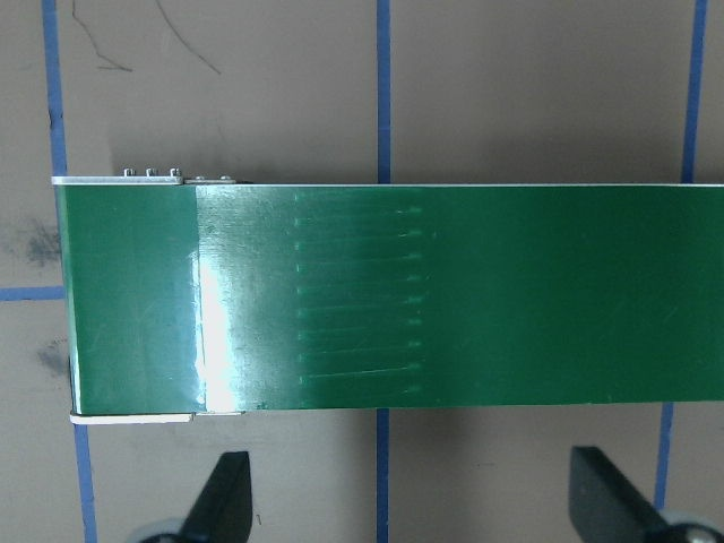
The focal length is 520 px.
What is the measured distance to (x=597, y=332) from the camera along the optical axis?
35.8cm

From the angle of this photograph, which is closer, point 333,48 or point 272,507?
point 333,48

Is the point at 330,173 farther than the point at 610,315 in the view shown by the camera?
Yes

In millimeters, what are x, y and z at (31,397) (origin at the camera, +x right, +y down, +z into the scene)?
(-266, 101, 413)

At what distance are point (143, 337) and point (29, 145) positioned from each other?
0.585 ft

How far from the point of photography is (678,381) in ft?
1.200

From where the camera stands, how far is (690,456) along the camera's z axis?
45.0cm

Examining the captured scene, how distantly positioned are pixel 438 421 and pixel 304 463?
11.5 centimetres

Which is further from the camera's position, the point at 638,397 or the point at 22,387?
the point at 22,387

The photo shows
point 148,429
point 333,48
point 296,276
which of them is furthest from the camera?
point 148,429

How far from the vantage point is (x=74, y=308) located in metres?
0.338

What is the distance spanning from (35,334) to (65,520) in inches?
6.22

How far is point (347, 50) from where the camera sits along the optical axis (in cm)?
39.2

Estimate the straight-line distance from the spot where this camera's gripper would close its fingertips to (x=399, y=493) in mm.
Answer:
308

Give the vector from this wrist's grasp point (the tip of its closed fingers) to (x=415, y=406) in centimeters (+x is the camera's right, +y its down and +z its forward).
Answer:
(2.1, 3.5, 19.7)

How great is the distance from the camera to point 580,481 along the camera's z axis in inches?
5.46

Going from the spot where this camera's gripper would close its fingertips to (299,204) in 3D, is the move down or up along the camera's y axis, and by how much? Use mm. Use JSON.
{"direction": "up", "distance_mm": 101}

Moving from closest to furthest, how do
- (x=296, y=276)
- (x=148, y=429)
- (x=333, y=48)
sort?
1. (x=296, y=276)
2. (x=333, y=48)
3. (x=148, y=429)

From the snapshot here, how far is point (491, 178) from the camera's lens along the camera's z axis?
0.410 m

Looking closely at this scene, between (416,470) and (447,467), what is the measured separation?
0.085 feet

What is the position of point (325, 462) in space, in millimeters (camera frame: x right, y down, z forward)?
(-35, 158, 432)

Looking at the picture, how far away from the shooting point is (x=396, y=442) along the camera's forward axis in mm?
434

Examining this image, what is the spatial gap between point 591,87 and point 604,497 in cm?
36.2

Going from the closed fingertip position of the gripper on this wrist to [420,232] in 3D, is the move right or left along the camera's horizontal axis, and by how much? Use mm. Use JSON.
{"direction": "right", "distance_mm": 23}

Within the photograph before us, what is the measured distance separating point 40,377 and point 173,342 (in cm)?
15.1

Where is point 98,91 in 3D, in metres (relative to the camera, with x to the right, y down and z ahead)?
(-0.198, -0.133, 0.386)

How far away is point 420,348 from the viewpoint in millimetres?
353
